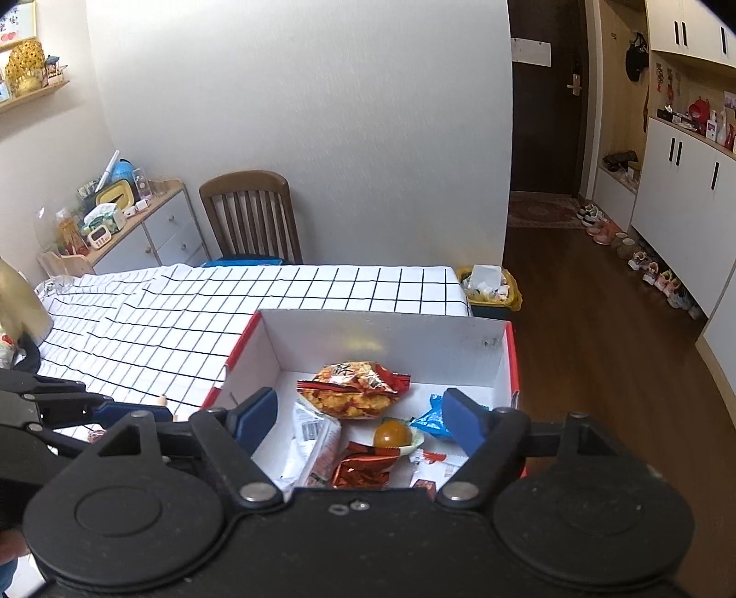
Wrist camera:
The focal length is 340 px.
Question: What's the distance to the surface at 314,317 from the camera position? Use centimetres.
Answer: The surface at 314,317 sits about 37.4 centimetres away.

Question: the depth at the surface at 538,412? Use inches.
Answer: About 43.7 inches from the camera.

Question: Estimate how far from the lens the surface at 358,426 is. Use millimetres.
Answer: The camera is 365 millimetres from the surface at 358,426.

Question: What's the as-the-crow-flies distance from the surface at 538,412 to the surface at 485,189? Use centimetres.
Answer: Around 83.8 centimetres, point to point.

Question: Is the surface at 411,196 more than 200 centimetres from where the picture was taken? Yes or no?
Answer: No.

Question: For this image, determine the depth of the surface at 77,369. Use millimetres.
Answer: 489 millimetres or so.

